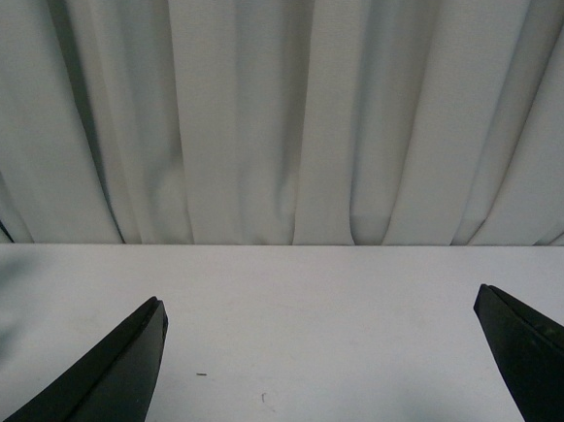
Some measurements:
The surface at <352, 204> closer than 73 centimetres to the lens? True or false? true
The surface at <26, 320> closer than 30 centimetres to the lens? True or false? false
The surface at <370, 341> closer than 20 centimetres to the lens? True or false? false
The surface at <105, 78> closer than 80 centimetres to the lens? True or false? true
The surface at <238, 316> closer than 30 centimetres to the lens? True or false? false
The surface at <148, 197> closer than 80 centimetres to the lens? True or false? true
